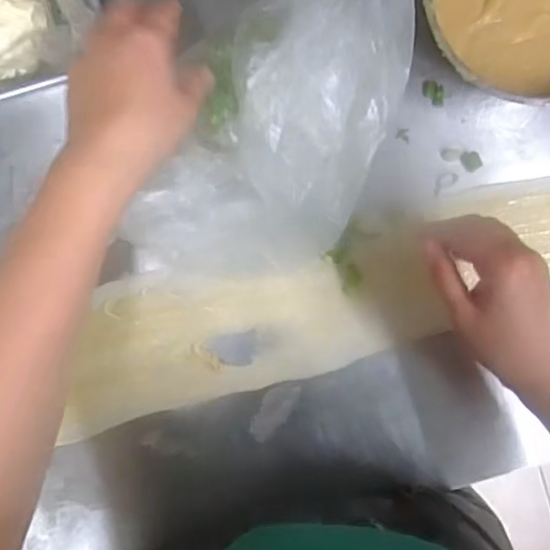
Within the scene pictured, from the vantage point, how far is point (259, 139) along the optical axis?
1.471 ft

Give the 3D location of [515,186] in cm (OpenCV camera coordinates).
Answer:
(20.0, -7.4, 54.9)

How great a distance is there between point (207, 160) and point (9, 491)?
247 mm

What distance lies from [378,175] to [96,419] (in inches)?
11.69

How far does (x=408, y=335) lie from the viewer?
0.53 meters

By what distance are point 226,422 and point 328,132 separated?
23.7 cm

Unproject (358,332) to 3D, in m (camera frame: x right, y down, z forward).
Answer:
(0.067, 0.046, 0.536)

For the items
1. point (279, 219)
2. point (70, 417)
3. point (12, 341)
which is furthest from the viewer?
point (70, 417)

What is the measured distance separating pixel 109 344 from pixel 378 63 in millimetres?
294

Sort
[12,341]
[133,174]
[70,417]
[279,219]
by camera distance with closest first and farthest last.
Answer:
[12,341], [133,174], [279,219], [70,417]

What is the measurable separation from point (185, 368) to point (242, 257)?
0.11m

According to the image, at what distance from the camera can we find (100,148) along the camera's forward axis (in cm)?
36.1

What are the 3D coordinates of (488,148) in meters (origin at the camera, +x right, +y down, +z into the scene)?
(0.177, -0.106, 0.547)

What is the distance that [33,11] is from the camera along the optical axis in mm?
490

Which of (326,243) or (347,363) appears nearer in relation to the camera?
(326,243)

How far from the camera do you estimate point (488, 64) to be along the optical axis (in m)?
0.53

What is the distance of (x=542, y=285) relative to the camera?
43.4 centimetres

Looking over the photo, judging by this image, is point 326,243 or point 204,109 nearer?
point 326,243

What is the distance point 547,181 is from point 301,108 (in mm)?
233

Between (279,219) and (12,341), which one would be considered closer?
(12,341)

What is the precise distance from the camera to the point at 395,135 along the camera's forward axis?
546mm

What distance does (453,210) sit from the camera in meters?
0.54

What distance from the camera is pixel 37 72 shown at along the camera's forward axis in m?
0.51
